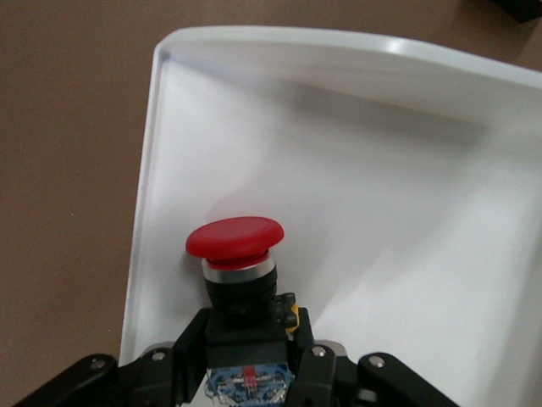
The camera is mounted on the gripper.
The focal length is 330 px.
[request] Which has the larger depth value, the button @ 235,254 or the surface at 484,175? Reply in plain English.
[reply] Of the button @ 235,254 and the surface at 484,175, the camera is farther from the surface at 484,175.
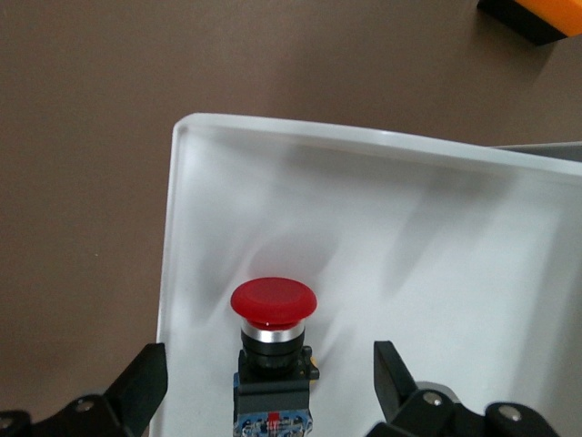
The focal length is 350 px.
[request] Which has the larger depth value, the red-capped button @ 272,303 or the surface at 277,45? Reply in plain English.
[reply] Of the red-capped button @ 272,303 and the surface at 277,45, the camera is farther from the surface at 277,45.
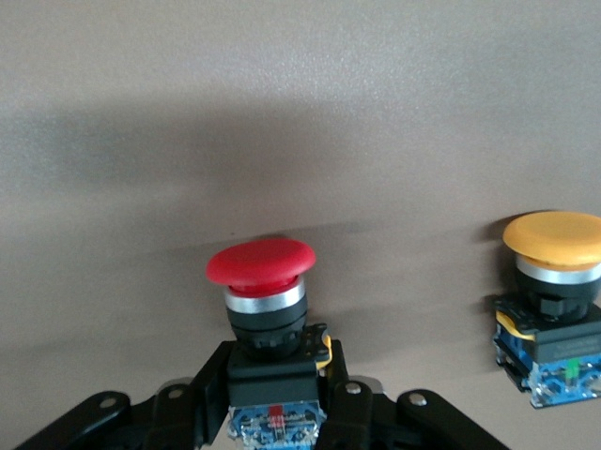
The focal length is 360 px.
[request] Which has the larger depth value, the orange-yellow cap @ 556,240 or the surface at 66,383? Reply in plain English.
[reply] Of the orange-yellow cap @ 556,240 and the surface at 66,383, the camera is farther from the surface at 66,383.
